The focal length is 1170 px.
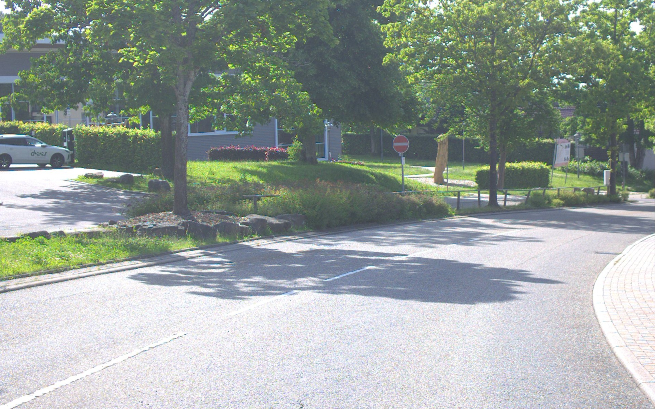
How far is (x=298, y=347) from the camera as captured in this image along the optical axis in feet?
35.8

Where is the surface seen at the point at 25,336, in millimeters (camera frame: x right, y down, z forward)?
(-2912, 1315, 11330)

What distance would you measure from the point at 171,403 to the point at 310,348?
284cm

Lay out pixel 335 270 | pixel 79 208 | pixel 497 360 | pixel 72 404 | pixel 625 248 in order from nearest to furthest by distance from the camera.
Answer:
pixel 72 404 < pixel 497 360 < pixel 335 270 < pixel 625 248 < pixel 79 208

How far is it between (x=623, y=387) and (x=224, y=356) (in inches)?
135

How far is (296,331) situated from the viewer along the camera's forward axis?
1206 centimetres

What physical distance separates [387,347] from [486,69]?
32900mm

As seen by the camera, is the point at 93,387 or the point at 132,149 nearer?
the point at 93,387

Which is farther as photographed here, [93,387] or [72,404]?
[93,387]

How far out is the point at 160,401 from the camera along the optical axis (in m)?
8.20

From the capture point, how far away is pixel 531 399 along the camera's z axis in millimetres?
8482

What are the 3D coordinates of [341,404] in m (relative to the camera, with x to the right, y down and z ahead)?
(0.11, 1.41, 8.12)

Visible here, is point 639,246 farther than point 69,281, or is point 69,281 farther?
point 639,246

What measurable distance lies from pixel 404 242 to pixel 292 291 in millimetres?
11095

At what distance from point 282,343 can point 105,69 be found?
116 ft

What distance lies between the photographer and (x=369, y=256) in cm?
2276

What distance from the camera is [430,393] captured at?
861 cm

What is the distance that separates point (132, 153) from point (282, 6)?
97.5ft

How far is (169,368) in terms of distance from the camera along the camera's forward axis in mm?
9539

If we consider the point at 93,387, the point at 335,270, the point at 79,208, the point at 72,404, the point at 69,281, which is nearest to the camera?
the point at 72,404

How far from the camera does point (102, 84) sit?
143 feet

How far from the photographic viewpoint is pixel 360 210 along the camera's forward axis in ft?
105

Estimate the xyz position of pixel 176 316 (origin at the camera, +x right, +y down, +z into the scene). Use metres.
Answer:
(-1.68, 1.30, 13.18)
